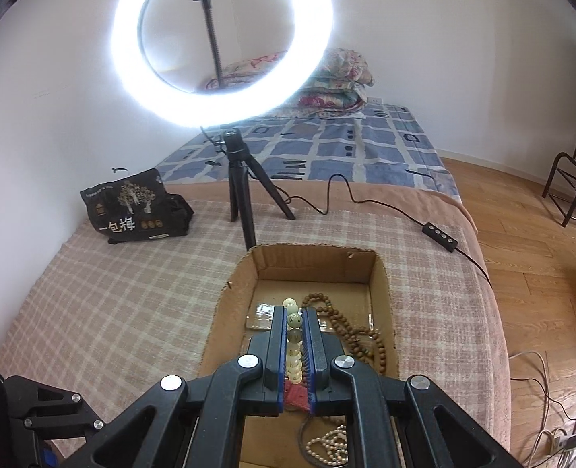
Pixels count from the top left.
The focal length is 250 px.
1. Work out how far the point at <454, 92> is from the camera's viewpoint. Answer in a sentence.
As far as I can tell, the point at <454, 92> is 107.4 centimeters from the camera.
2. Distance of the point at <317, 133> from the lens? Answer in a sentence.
From the lens, the point at <317, 133> is about 85.9 centimeters away.
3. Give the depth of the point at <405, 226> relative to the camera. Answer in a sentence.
The z-distance from the camera to the point at <405, 226> is 40.7 centimeters.
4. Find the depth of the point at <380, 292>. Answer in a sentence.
Along the camera's viewing axis, the point at <380, 292> is 26.5 centimeters out.
